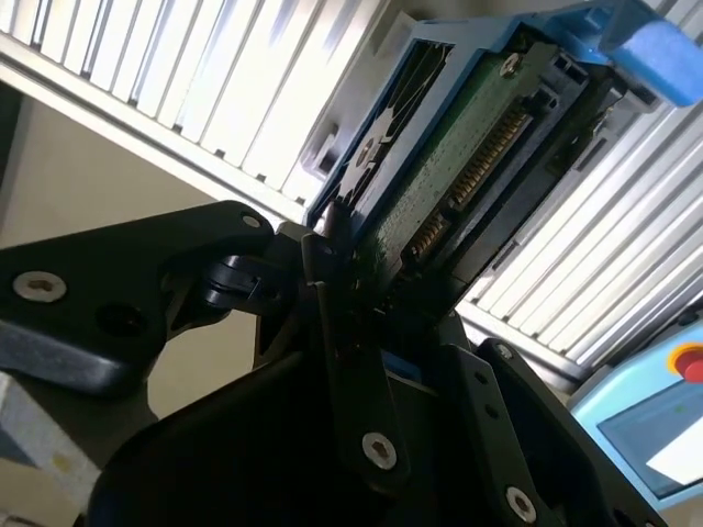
Compute the depth of the spot at [357, 416] in camera coordinates.
Answer:
Around 7.2cm.
What's the distance from my viewpoint to the disk near [461, 165]?
Answer:
10.4cm.
How far from the camera would you say the spot at [186, 280] is?
Answer:
Somewhere near 9.5cm.
is the camera less than 60cm away from the spot at [315, 157]
Reply YES or NO.
Answer:
YES
Which object, the spot at [305, 306] or the spot at [666, 302], has more distance to the camera?
Answer:
the spot at [666, 302]
Distance, the spot at [666, 302] to the disk near [461, 165]?
Answer:
Roughly 42.7cm in a straight line.
